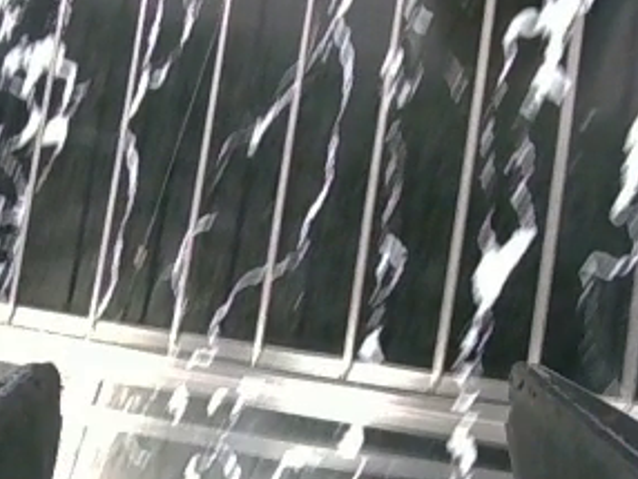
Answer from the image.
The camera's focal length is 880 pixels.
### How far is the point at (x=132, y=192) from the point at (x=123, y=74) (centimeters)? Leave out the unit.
4.6

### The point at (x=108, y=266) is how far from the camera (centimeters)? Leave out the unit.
32.6

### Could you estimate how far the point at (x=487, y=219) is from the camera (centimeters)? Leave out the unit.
31.5

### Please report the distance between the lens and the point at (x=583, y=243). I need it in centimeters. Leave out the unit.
31.0

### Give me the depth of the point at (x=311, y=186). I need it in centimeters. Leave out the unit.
32.2

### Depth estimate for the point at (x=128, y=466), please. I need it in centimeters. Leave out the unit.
31.6

